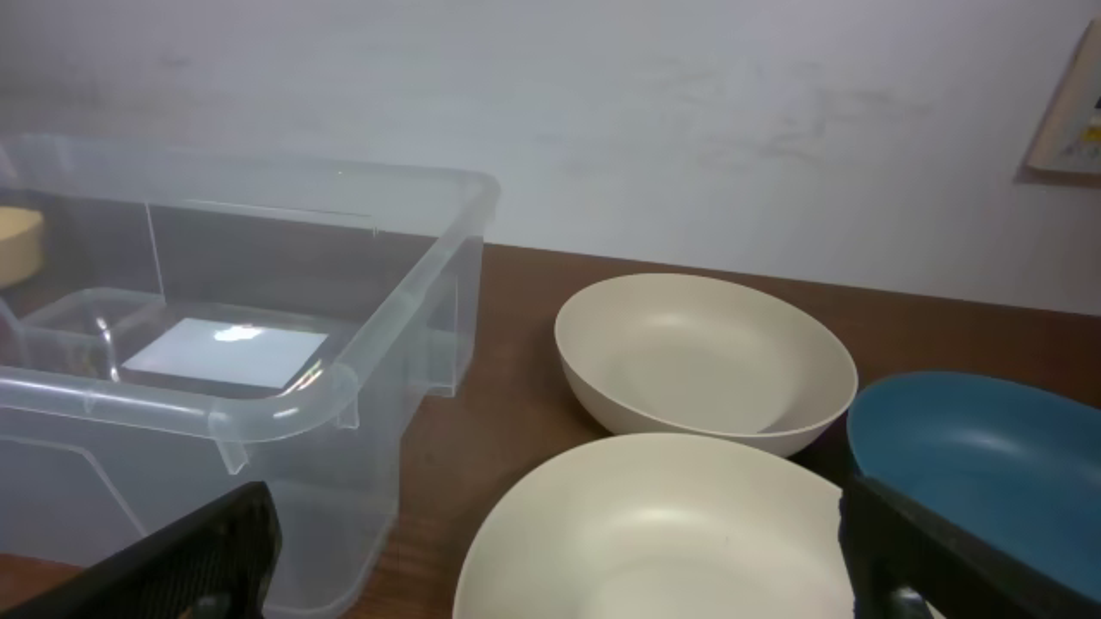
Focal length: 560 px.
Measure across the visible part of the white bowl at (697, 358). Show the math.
Physical size: about 19.4 cm
Edges: (557, 341), (855, 381)
Apparent size = sqrt((855 - 557)^2 + (381 - 341)^2) = 301 px
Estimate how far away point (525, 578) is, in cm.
25.5
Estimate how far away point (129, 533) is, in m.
0.233
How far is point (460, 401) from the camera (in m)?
0.387
